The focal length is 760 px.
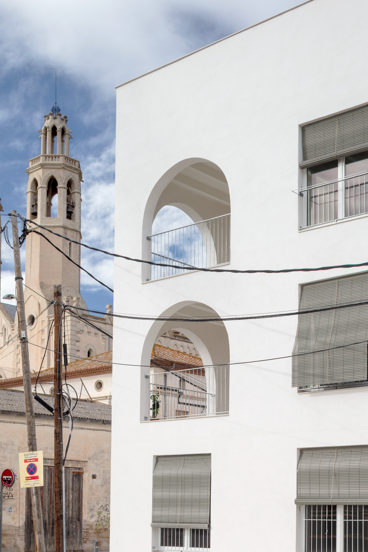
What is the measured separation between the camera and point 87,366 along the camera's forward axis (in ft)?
137

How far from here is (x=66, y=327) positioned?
54.3 meters

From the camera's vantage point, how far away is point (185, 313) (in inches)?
780

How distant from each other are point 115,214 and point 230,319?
15.6 ft

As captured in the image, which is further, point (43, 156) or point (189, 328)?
point (43, 156)

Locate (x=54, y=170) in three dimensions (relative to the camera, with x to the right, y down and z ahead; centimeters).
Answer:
(-1137, -929, 6687)

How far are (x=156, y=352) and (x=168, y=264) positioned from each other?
17.3 metres

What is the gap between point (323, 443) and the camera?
14.9 meters

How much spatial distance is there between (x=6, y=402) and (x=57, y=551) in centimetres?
1085

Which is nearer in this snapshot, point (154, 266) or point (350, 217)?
point (350, 217)

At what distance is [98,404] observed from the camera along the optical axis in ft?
108

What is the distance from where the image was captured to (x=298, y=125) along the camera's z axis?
16.4 metres

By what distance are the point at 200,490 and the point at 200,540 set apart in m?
1.06

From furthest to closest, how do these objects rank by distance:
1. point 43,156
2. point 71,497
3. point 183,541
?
point 43,156, point 71,497, point 183,541

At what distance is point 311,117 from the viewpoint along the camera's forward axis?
16.2 metres

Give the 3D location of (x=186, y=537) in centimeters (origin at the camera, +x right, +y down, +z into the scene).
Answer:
(5, 579, 1683)

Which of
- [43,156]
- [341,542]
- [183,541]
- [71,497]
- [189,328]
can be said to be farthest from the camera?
[43,156]

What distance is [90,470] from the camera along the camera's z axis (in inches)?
1116

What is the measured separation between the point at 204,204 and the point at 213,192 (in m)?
0.42

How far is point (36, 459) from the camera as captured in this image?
55.1 feet

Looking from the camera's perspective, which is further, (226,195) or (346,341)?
(226,195)

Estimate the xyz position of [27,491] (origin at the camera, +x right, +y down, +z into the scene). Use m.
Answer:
(-5.39, 7.45, 26.18)

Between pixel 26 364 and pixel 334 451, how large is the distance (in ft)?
23.1
